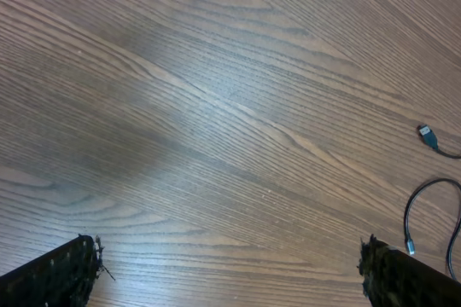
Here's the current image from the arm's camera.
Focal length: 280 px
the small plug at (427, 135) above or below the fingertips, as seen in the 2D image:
above
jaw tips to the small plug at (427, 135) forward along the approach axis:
321 mm
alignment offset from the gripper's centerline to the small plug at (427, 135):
right by 297 mm; down by 87 mm
